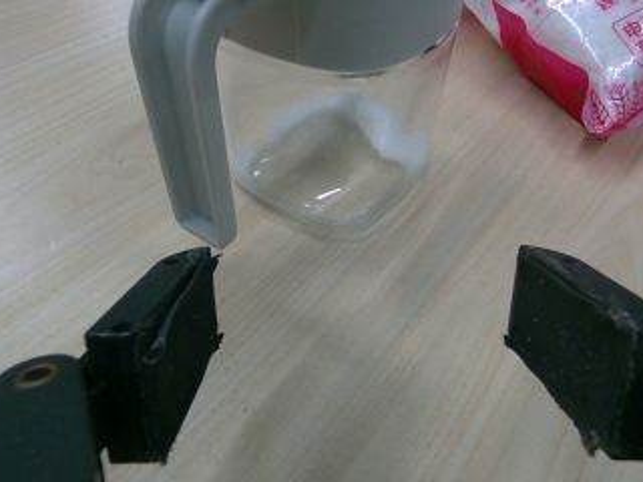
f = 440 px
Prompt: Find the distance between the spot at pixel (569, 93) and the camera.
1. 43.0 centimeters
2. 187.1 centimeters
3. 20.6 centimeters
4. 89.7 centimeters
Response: 3

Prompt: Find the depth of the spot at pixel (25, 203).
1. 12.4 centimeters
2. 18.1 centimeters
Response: 2

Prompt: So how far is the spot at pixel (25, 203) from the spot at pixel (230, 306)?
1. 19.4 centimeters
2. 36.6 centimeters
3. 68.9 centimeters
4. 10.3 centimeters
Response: 4

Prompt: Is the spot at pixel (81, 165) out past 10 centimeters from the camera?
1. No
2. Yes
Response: 2

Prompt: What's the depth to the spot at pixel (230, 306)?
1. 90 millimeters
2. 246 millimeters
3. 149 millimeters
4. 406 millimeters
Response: 3

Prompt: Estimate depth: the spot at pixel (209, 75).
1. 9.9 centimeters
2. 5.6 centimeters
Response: 1

